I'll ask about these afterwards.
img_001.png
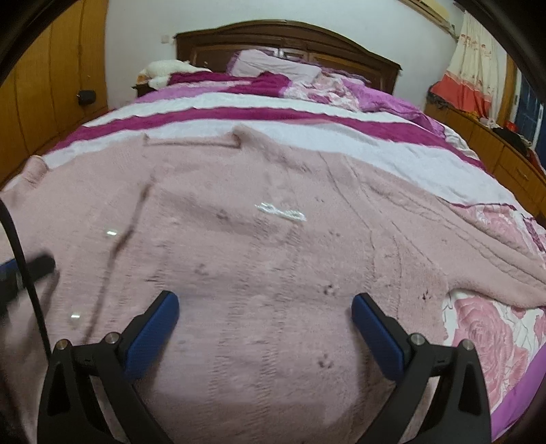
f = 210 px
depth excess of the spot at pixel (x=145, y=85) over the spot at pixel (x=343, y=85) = 499 mm.
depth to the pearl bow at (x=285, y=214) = 147 mm.
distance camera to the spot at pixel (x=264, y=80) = 820 mm.
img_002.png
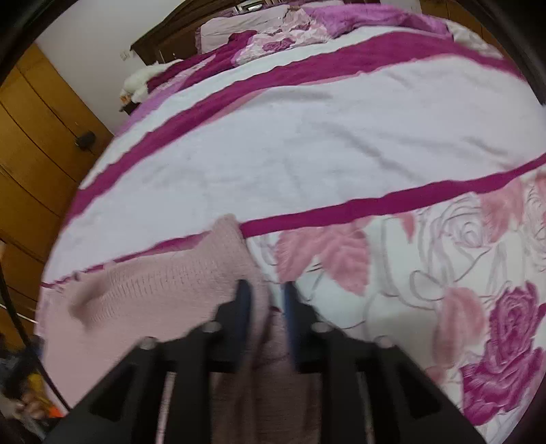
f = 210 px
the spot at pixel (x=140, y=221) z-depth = 229 mm.
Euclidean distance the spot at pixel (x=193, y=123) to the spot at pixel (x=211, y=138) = 113 mm.
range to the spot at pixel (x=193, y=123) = 321 mm.
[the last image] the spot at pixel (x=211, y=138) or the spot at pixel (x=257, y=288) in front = The spot at pixel (x=257, y=288).
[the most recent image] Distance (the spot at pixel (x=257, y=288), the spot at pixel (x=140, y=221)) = 193 mm.
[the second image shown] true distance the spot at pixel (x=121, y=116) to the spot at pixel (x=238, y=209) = 2428 mm.
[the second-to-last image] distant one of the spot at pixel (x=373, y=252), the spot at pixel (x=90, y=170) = The spot at pixel (x=90, y=170).
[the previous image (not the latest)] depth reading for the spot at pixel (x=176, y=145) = 250 mm.
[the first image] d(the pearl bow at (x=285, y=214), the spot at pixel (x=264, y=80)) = 985 mm.
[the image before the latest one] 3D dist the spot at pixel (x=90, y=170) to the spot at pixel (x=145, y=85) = 1661 mm.
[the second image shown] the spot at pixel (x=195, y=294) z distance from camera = 137 mm.
